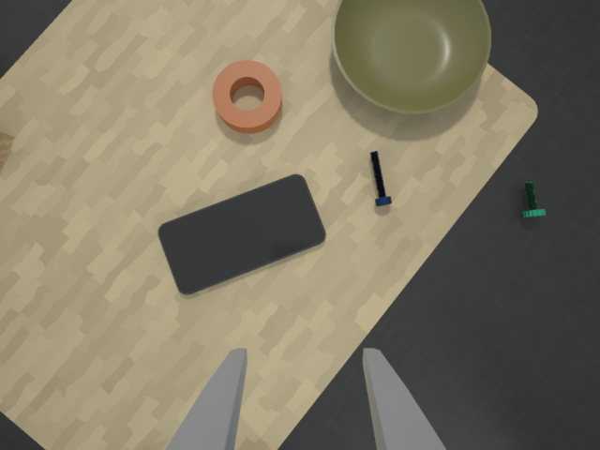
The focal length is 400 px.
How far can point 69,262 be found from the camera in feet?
1.214

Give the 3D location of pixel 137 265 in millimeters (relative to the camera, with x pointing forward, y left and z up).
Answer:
(371, 152, -38)

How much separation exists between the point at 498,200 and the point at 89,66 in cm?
41.4

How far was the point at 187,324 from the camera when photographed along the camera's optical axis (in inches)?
14.51

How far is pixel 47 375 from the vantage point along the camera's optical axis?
363 millimetres

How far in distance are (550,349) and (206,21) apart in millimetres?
456

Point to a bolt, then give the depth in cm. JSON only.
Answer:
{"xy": [379, 181], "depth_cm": 37.1}

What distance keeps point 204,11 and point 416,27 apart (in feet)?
0.682

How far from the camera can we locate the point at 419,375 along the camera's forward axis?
0.371m

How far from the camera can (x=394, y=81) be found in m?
0.385

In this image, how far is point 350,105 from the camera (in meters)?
0.386

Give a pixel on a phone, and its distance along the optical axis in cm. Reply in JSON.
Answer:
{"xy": [241, 233], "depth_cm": 36.7}

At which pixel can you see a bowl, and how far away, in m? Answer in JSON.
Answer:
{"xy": [412, 51], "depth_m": 0.387}

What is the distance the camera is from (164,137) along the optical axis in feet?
1.247

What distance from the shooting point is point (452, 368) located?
0.372 metres

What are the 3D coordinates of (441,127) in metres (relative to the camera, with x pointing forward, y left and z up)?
(0.387, -0.137, 0.094)

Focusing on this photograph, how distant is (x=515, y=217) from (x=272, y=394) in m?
0.284
